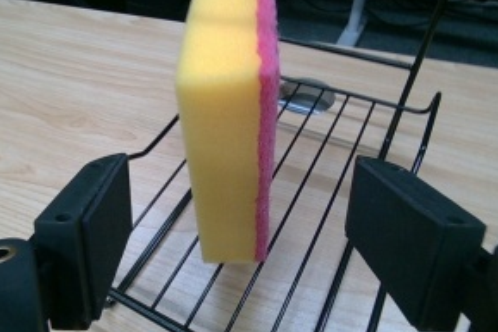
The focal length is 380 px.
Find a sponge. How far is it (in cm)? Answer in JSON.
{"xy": [226, 83], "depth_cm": 10.5}
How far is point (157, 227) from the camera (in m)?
0.243
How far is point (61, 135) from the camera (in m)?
0.313
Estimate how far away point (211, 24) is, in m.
0.122
